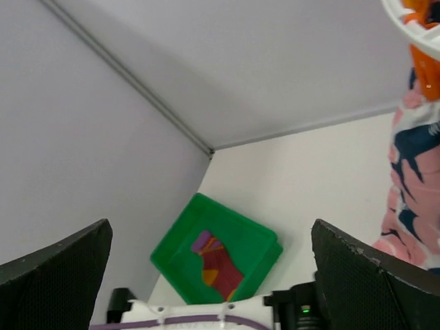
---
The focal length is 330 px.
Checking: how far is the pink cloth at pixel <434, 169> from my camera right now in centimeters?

31.3 cm.

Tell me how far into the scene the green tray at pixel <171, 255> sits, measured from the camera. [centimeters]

94.9 cm.

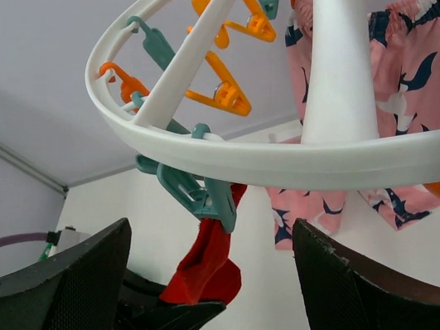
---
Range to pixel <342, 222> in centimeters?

58.9 cm.

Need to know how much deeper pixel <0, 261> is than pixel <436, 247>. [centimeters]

37.7 cm.

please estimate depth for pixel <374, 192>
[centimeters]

58.8 cm.

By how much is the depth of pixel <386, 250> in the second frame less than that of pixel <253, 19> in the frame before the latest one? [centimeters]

20.8 cm.

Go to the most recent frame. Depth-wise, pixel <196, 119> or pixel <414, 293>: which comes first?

Pixel <414, 293>.

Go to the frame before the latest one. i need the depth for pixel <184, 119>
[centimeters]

114.8 cm.

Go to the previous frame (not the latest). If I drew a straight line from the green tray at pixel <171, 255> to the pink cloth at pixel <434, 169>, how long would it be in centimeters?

77.3 cm.

